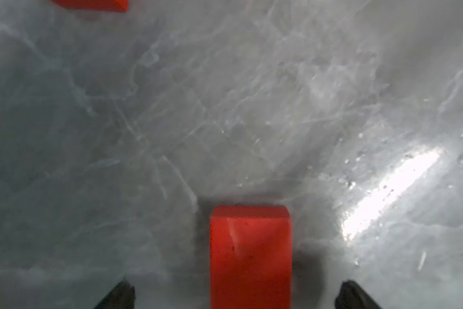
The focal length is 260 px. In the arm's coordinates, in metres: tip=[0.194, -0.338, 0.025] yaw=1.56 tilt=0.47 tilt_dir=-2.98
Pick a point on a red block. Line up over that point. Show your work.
Red block: pixel (250, 287)
Going straight down, the gripper lands at: (242, 294)
Offset right in the picture ≈ 0.003 m
Offset up in the picture ≈ 0.003 m
Picture right, in the arm's axes = (cos(yaw), sin(yaw)) = (cos(1.56), sin(1.56)) = (0.011, 1.000)
Picture up, in the arm's axes = (-sin(yaw), cos(yaw)) = (-1.000, 0.011)
Move = offset right × picture right + offset up × picture up = 0.003 × (0.011, 1.000) + 0.003 × (-1.000, 0.011) = (-0.003, 0.003) m
New position = tip + move = (0.194, -0.338) + (-0.003, 0.003) = (0.191, -0.335) m
Distance to move = √((-0.003)² + 0.003²) = 0.004 m
Lined up already (within 0.02 m)? 0.004 < 0.02, so yes
